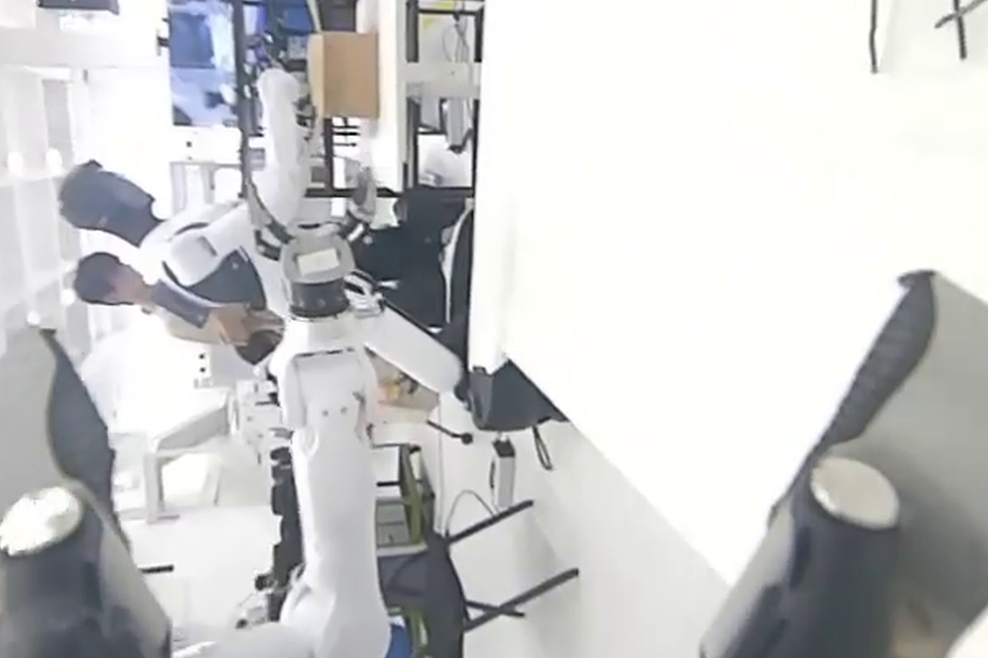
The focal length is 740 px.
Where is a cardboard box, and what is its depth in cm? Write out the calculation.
Location: (342, 61)
Opposite edges: (343, 31), (343, 118)
Size in pixels = 118 - 31 = 87 px
Real size ~ 22.9 cm
Distance from the camera = focal length * real size / size in pixels = 740 * 22.9 / 87 = 194.8 cm
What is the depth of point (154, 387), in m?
5.573
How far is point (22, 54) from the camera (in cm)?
530.1
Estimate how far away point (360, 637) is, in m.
0.834
